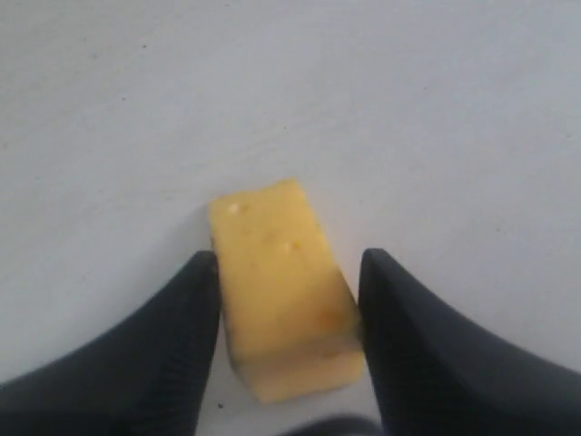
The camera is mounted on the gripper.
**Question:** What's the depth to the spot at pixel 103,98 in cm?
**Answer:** Close to 17.8 cm.

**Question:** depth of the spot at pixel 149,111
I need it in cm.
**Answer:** Estimated at 17.5 cm.

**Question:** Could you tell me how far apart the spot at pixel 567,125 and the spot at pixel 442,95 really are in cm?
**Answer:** Best guess: 4.5 cm.

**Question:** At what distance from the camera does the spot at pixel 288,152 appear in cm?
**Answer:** That's 16.7 cm.

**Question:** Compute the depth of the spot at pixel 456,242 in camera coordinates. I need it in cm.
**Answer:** 15.4 cm or so.

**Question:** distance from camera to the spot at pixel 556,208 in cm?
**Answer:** Approximately 15.5 cm.

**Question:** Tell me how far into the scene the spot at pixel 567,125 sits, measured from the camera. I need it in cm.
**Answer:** Close to 16.2 cm.

